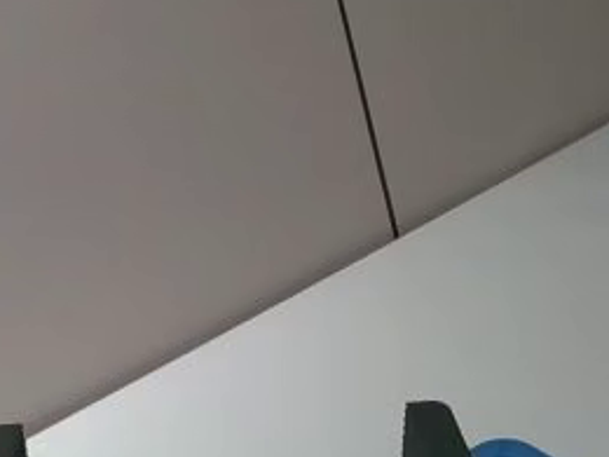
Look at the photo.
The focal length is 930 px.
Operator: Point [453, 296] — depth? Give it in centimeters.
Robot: about 58 cm
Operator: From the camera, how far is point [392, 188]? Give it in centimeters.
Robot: about 67 cm
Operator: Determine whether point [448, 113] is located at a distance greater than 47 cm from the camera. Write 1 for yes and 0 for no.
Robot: 1
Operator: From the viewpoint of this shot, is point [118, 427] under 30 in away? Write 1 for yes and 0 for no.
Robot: 1
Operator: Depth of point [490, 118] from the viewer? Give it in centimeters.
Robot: about 71 cm
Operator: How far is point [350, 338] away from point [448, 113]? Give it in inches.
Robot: about 8 in
